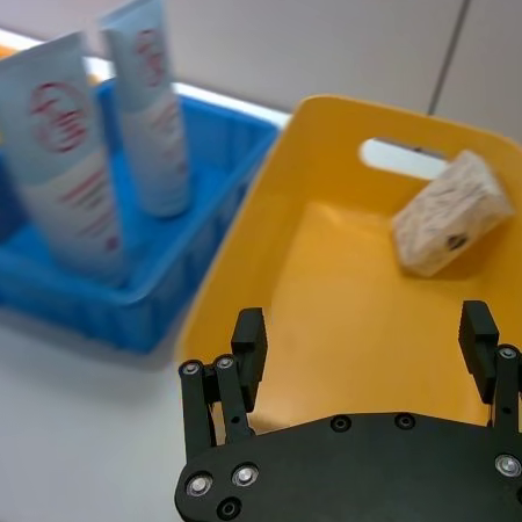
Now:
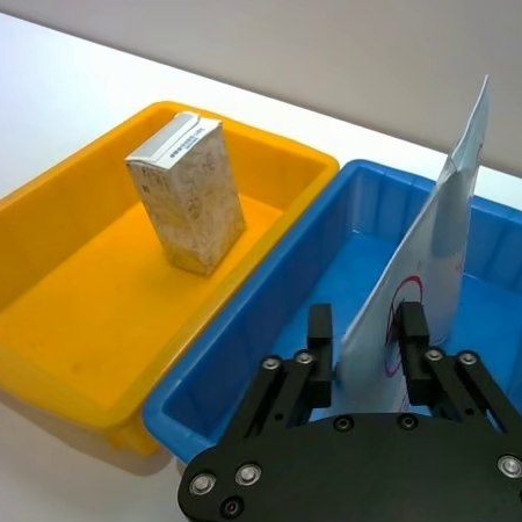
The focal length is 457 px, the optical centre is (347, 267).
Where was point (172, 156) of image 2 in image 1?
out of view
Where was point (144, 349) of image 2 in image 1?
out of view
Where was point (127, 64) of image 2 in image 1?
out of view
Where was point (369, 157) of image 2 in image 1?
hidden
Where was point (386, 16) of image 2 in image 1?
out of view
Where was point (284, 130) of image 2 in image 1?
hidden
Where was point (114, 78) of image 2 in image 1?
out of view
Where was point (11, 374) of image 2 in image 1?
out of view
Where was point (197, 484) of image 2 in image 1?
on the gripper
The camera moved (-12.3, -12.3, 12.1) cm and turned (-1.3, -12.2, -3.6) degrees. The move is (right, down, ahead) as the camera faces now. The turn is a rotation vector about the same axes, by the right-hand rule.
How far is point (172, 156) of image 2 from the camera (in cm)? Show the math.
Same point in image 1: out of view, so can't triangulate
Depth ≈ 28.3 cm
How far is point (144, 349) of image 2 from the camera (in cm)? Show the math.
Same point in image 1: out of view, so can't triangulate
Depth ≈ 30.9 cm
